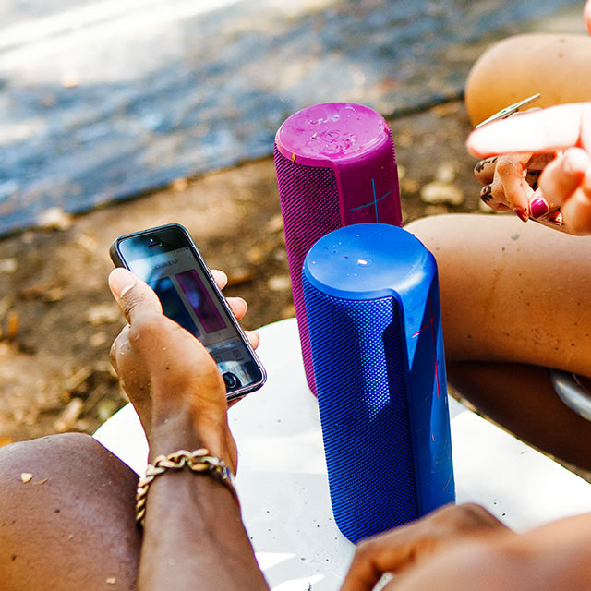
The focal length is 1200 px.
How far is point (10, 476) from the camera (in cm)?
80.4
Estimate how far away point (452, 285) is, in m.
0.949
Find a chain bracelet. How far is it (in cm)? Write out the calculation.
Position in the image: (178, 464)
Edge pixels: (138, 487), (223, 461)
Apparent span = √((223 − 138)² + (487 − 461)²) = 89 px
Actual span ≈ 5.6 cm
Distance from the camera = focal length × actual span / apparent span = 1200 × 5.6 / 89 = 75.5 cm
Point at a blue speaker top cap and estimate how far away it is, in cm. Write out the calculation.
Position in the image: (368, 262)
Edge pixels: (304, 264), (434, 260)
Apparent span = √((434 − 304)² + (264 − 260)²) = 130 px
Actual span ≈ 8.1 cm
Distance from the camera = focal length × actual span / apparent span = 1200 × 8.1 / 130 = 74.8 cm
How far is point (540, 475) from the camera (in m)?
0.858
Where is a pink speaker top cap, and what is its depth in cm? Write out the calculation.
Position in the image: (332, 133)
Edge pixels: (275, 138), (388, 126)
Apparent span = √((388 − 275)² + (138 − 126)²) = 114 px
Actual span ≈ 7.9 cm
Distance from the camera = focal length × actual span / apparent span = 1200 × 7.9 / 114 = 83.2 cm
